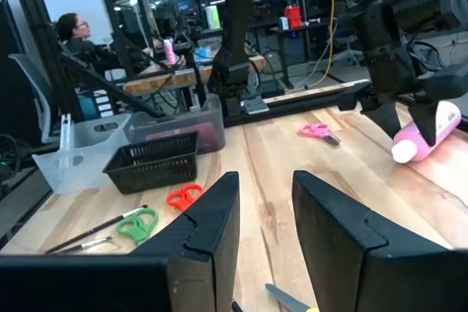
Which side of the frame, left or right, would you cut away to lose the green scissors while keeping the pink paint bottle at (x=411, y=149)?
left

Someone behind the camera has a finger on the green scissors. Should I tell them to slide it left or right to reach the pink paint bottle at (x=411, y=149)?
right

